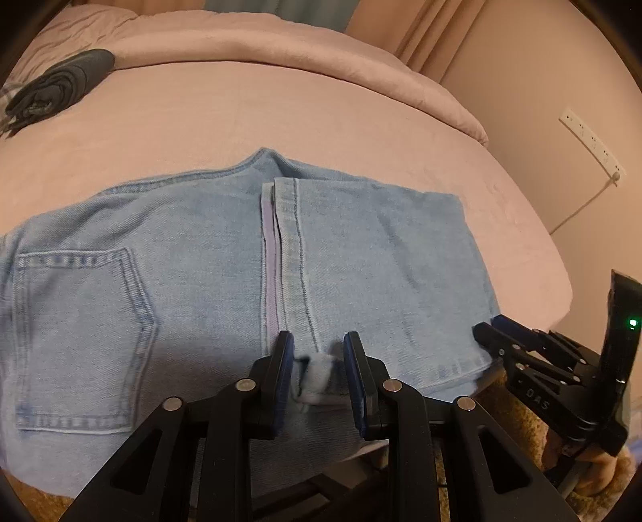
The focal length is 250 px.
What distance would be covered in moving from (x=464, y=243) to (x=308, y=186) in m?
0.17

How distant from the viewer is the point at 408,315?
0.527 feet

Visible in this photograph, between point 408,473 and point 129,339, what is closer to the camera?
point 408,473

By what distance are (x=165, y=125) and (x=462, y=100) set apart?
1586mm

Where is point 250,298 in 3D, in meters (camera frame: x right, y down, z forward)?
(-0.038, 0.012, 0.134)

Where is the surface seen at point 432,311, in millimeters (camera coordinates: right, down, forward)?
(85, 27, 172)

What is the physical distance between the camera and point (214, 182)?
0.16 metres

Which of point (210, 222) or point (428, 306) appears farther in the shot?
point (428, 306)

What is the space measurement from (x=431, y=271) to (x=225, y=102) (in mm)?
328

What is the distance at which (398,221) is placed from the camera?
199 millimetres

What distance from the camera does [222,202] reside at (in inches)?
6.05

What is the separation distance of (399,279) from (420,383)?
0.07 metres

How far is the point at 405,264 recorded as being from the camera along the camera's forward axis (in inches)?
7.17

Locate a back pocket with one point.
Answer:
(75,337)

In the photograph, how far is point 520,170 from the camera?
2.667ft

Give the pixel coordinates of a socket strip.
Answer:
[594,142]

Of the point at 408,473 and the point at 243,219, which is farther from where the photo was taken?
the point at 243,219

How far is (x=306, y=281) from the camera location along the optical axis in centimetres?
14.8

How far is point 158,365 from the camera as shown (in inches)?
3.81
